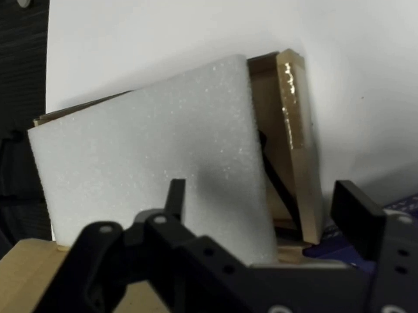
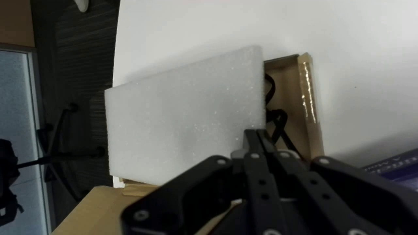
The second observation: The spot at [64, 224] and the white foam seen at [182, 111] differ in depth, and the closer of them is the white foam seen at [182, 111].
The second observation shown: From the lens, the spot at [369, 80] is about 0.217 meters away.
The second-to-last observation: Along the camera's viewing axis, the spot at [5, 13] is 1.580 meters out.
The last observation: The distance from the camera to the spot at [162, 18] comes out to 0.320 meters.
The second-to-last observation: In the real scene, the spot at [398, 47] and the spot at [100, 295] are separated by 0.215 meters, point to point.
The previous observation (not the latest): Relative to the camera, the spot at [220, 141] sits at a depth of 0.191 meters.
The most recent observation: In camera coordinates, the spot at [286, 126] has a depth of 0.247 meters.
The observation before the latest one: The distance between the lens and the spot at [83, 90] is 0.338 meters.
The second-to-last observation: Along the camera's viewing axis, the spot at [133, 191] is 0.239 meters out.
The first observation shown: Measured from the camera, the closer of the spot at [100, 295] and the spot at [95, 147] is the spot at [100, 295].
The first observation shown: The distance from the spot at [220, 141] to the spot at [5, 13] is 1.873 meters.
